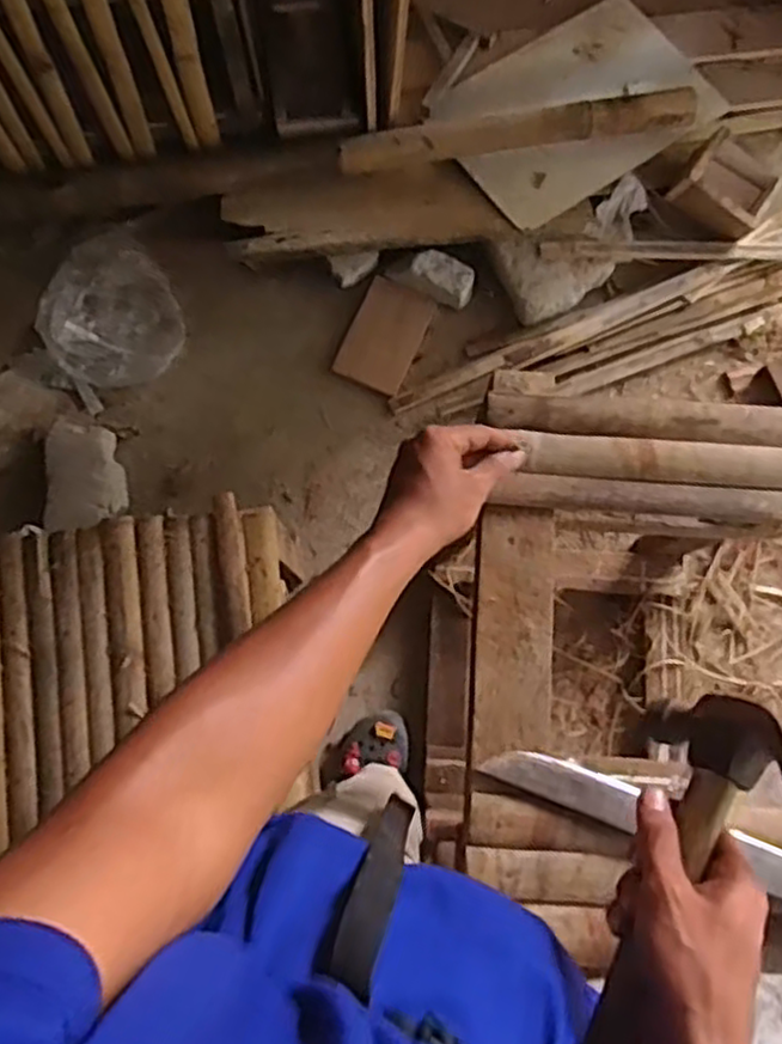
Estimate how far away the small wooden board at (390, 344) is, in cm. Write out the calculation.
Endpoints: (407, 285), (360, 386)
Real span ≈ 20.4 cm
Apparent span = √((407 − 360)² + (386 − 285)²) = 111 px
Focal length ≈ 830 px
Distance from the camera = focal length × real span ÷ apparent span = 830 × 20.4 ÷ 111 = 152.5 cm
